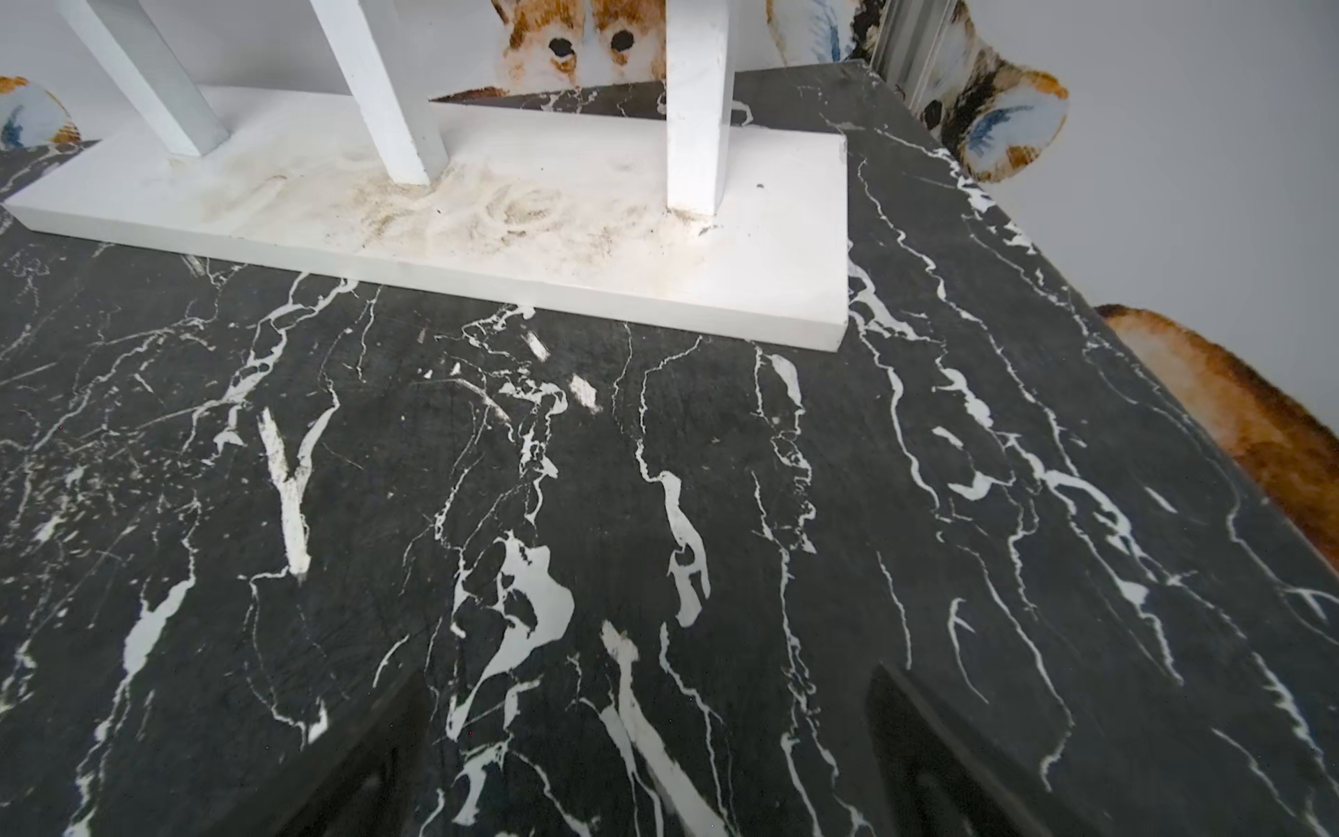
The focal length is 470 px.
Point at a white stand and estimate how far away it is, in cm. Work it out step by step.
Position in the image: (546, 224)
Endpoints: (113, 77), (846, 187)
Size in pixels = √((846 − 113)² + (187 − 77)²) = 741 px
True size ≈ 40.7 cm
Distance = focal length × true size ÷ size in pixels = 470 × 40.7 ÷ 741 = 25.8 cm
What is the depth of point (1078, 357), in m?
0.206
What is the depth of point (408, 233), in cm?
24.3
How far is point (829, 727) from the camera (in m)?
0.135
